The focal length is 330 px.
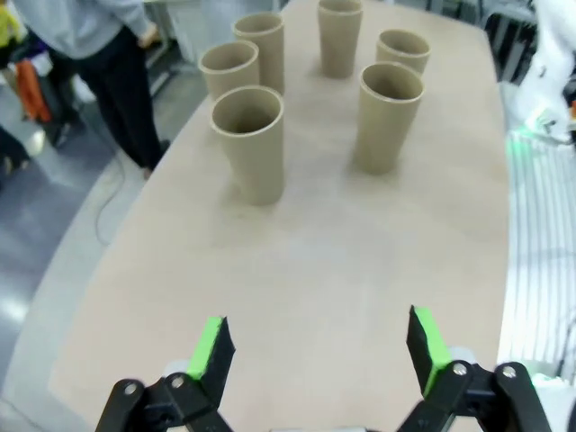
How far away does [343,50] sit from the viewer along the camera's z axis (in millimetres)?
561

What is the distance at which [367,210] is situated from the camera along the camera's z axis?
475 millimetres

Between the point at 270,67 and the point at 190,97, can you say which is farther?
the point at 190,97

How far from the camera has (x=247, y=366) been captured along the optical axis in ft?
1.235

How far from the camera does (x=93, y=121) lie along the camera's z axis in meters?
2.004

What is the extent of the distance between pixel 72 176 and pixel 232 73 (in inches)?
74.61

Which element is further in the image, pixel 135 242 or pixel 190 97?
pixel 190 97

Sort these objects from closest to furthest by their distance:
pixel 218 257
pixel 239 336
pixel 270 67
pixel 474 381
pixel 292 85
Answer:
1. pixel 474 381
2. pixel 239 336
3. pixel 218 257
4. pixel 270 67
5. pixel 292 85

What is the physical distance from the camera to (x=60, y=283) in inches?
56.07

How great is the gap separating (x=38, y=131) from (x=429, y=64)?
2808 mm

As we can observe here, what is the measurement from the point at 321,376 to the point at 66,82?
89.35 inches

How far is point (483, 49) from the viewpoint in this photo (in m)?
0.687

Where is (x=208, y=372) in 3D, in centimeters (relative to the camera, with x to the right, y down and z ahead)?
(-2.8, 5.1, 10.1)

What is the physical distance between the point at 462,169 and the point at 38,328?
193.7 centimetres

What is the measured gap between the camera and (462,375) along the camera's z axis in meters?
0.082

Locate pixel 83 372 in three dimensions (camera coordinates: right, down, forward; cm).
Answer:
(-29.9, 21.7, 37.1)

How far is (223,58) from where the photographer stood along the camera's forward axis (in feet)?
1.487

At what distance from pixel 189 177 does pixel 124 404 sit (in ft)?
1.566

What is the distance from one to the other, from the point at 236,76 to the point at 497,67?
2.103 m

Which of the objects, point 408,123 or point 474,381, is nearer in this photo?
point 474,381

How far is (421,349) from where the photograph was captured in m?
0.108

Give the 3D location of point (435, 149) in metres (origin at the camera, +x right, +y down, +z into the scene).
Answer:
(0.256, -0.128, 0.525)

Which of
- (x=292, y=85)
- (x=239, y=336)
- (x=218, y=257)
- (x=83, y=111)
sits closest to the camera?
(x=239, y=336)
